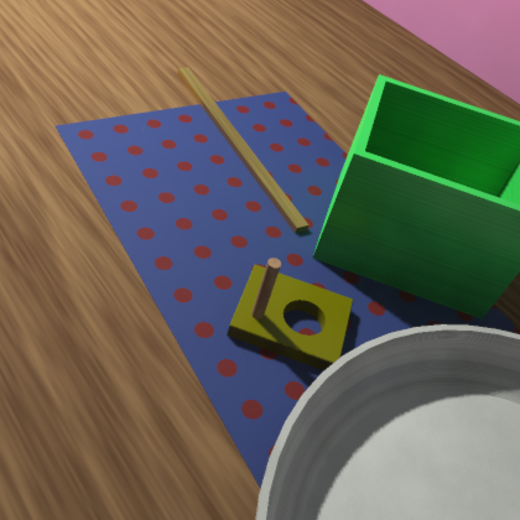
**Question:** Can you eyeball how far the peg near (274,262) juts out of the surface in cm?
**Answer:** 4.7 cm

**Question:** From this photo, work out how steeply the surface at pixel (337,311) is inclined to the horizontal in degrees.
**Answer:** 0°

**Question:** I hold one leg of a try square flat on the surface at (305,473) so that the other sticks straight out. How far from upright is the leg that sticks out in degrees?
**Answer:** 30°

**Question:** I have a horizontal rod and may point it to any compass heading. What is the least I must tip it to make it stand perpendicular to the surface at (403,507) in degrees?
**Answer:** 90°

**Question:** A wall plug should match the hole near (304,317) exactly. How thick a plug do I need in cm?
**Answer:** 2.8 cm

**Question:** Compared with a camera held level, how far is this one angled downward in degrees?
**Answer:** 45°

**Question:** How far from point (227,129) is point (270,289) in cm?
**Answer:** 20.6 cm

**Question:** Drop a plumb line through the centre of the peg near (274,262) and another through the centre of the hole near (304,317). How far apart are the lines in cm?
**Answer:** 3.0 cm

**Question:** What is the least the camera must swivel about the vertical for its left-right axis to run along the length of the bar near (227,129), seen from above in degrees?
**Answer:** 61°

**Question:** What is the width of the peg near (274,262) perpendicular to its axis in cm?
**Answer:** 0.8 cm

